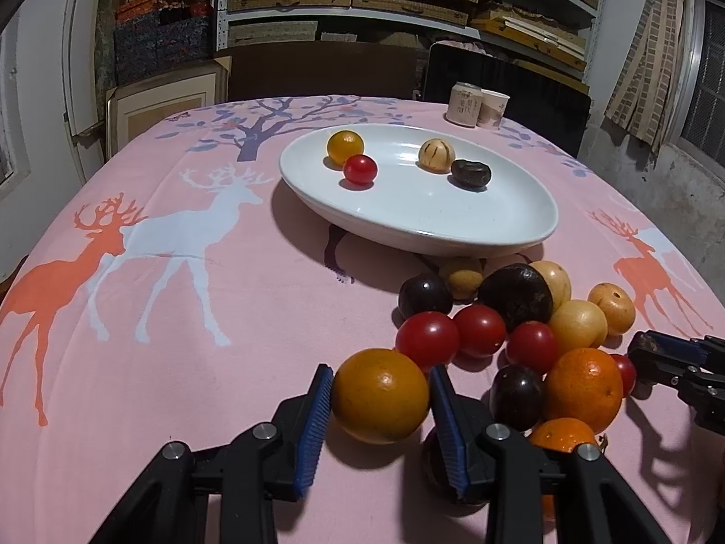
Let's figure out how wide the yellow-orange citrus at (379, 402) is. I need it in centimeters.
3.6 centimeters
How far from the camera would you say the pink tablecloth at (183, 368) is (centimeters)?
13.2 centimeters
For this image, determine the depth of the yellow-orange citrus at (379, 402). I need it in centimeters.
10.1 centimeters
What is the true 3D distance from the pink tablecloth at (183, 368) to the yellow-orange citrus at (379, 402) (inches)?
4.1 inches
